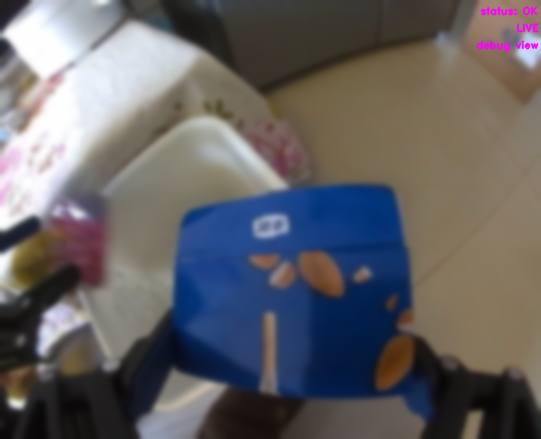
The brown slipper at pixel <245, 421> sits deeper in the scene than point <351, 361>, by 24cm.
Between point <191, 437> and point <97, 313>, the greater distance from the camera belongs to point <191, 437>.
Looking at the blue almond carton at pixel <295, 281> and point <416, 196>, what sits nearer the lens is the blue almond carton at pixel <295, 281>.
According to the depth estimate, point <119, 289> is 27cm from the camera.
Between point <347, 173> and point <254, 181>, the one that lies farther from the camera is point <347, 173>.
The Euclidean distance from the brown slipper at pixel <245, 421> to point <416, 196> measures 51cm.
